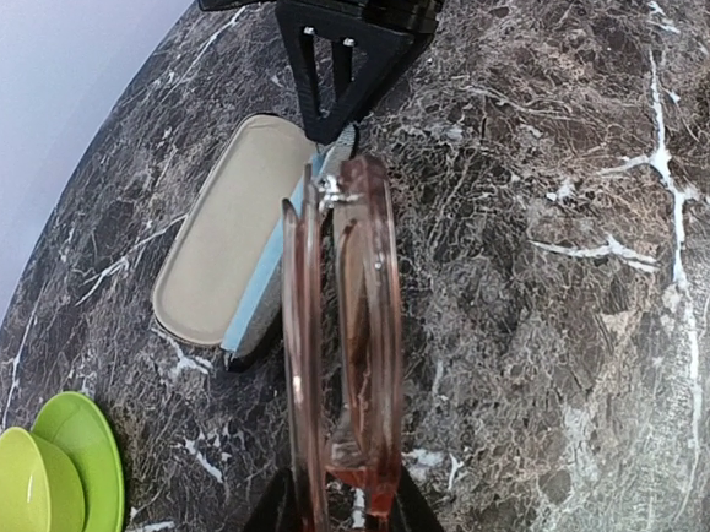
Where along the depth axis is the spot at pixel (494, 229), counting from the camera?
The depth is 0.224 m.

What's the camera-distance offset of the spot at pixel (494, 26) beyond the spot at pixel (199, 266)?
Estimated 0.038 m.

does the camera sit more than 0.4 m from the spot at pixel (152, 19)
Yes

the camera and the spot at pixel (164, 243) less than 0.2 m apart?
No

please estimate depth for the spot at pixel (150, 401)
It's 0.266 m away.

